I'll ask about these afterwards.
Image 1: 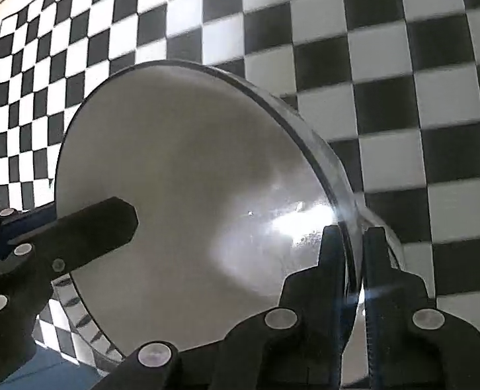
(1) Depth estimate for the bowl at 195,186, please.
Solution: ~157 mm
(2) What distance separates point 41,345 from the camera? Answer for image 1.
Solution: ~517 mm
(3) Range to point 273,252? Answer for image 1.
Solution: ~157 mm
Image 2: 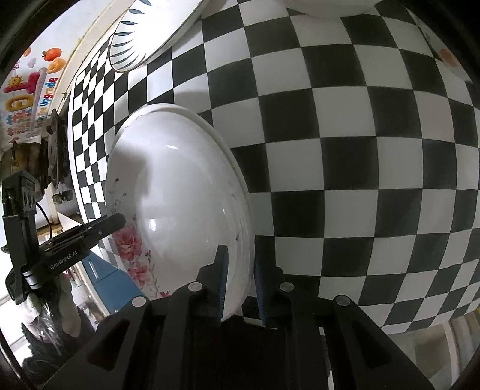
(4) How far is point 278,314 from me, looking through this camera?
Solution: ~62 mm
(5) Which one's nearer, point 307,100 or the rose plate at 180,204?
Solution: point 307,100
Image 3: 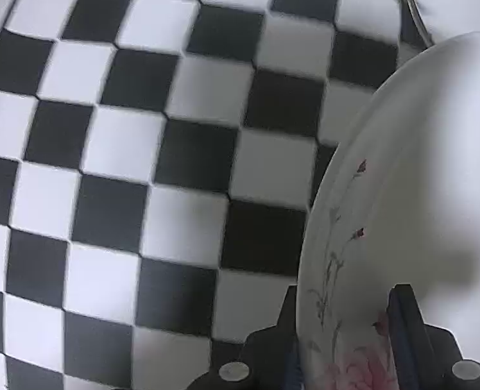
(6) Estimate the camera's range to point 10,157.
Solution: ~240 mm
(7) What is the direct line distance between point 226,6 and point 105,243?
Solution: ~180 mm
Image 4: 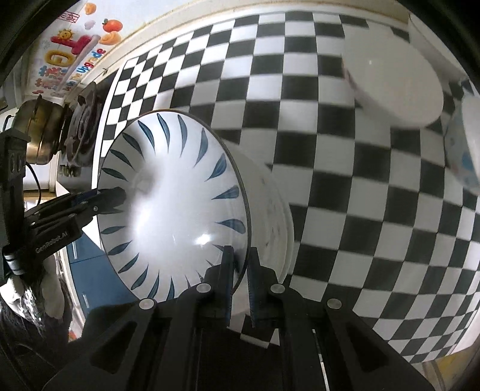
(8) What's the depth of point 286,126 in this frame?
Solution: ~169 mm
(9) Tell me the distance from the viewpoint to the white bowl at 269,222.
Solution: ~182 mm
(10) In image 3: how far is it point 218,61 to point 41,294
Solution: ~195 mm
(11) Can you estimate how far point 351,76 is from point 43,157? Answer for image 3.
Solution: ~220 mm
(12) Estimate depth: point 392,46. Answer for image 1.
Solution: ~241 mm
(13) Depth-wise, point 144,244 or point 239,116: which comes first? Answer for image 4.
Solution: point 144,244
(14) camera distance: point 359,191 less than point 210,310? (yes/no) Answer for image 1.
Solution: no
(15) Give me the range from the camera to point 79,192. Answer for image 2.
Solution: ~322 mm
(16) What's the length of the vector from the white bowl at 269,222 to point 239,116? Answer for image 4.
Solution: ~119 mm
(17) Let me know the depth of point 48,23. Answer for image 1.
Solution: ~454 mm
